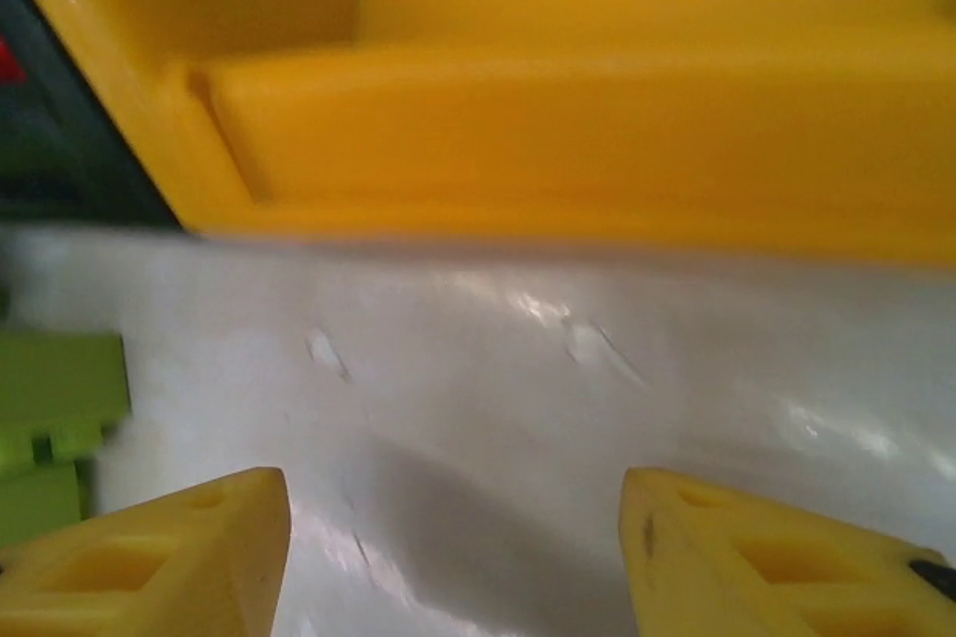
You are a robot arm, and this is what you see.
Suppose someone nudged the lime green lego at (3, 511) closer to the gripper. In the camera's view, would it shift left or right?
right

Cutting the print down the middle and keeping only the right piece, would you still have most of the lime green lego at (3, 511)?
no

